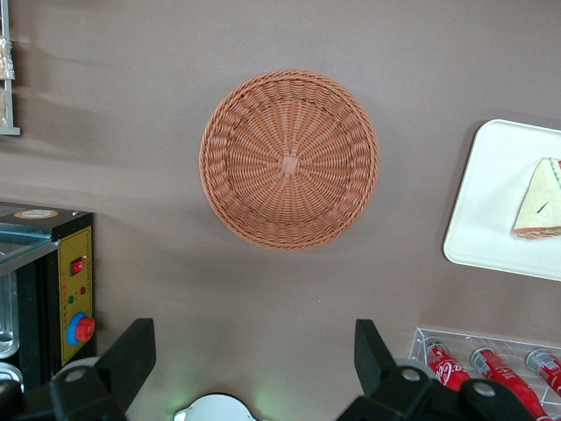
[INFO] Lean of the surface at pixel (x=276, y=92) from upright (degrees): 39 degrees
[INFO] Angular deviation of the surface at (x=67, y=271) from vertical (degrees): 2 degrees
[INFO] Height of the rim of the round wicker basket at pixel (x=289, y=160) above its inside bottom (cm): 4 centimetres
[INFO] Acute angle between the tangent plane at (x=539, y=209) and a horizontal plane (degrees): 76 degrees
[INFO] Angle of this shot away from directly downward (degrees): 12 degrees
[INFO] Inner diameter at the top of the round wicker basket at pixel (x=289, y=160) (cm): 27 centimetres
